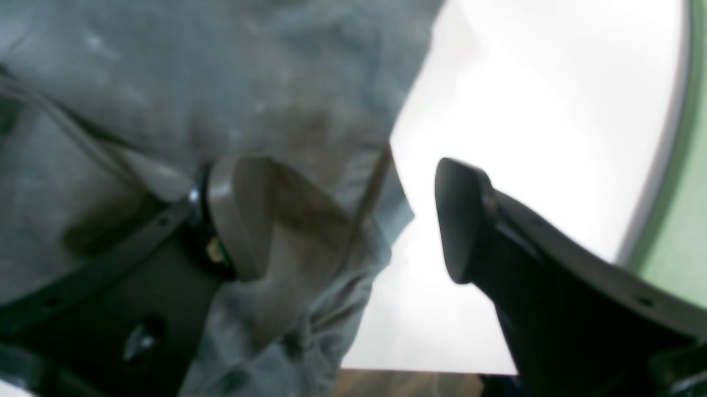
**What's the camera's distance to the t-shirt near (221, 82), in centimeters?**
Approximately 10.1 centimeters.

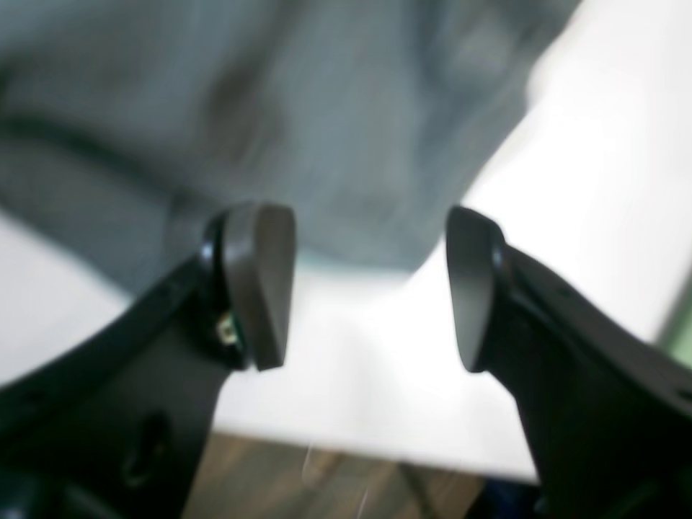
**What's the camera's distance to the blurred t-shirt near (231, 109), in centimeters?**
Approximately 16.6 centimeters.

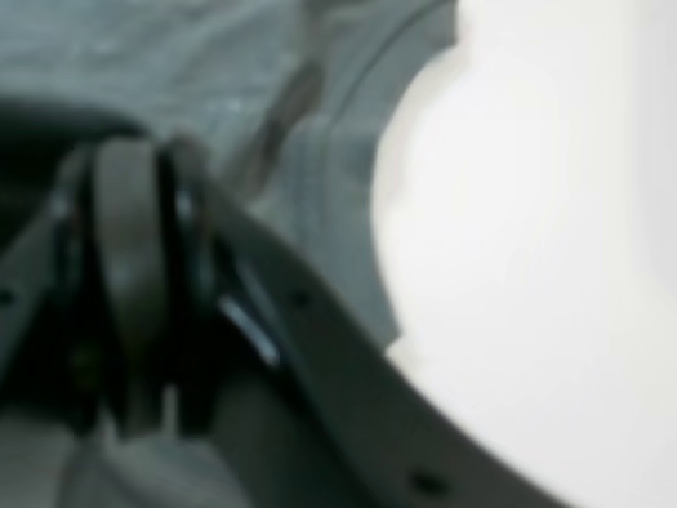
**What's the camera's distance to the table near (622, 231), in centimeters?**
Approximately 29.7 centimeters.

